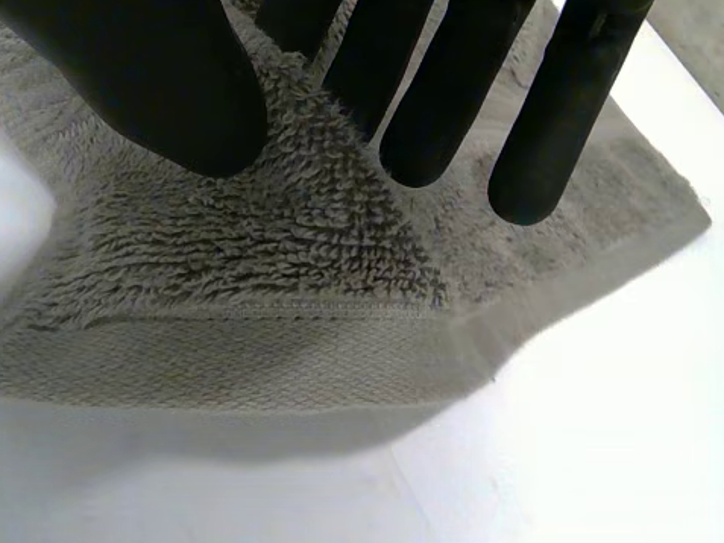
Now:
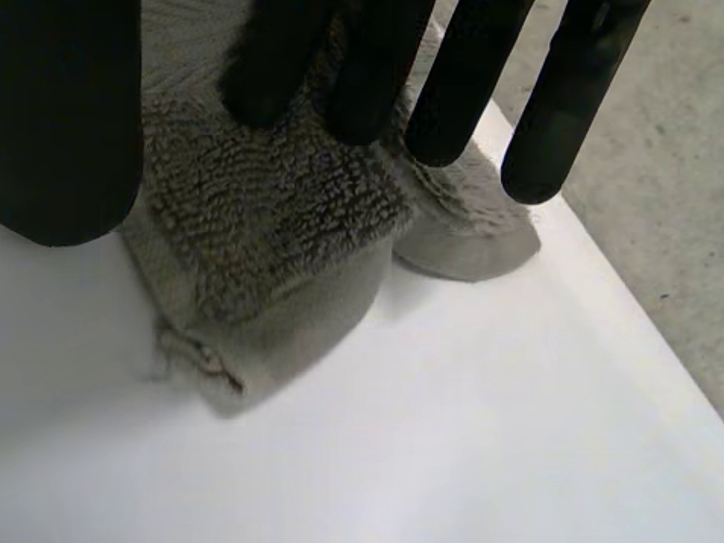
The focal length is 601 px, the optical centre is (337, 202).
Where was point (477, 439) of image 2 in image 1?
[700, 332]
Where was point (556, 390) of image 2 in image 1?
out of view
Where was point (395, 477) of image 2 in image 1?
[658, 339]
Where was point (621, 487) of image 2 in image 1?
out of view
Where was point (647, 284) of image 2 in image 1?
out of view
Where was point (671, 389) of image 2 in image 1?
out of view
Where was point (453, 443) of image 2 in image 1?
[686, 332]
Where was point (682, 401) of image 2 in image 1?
out of view
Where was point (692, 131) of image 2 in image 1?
out of view
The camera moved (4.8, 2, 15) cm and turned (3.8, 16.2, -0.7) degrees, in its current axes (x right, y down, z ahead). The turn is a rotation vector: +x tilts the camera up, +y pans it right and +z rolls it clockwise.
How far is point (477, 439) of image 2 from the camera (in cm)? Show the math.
In image 1: (700, 332)
Lens distortion: small
Corrected for the turn = (700, 332) rotated by (-3.8, -16.2, 0.7) degrees = (499, 360)
Shift in y = 360 - 439 = -79 px
Pixels from centre = 360 - 202 = 158 px
Depth = (focal length * move down - pixels from centre * move ahead) / shift = (601 * 2 - 158 * 15) / (-79) = (1202 - 2370) / (-79) = -1168 / (-79) = 14.8 cm
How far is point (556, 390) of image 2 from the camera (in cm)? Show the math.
In image 1: out of view, so can't triangulate
Estimated depth ~ 20.9 cm
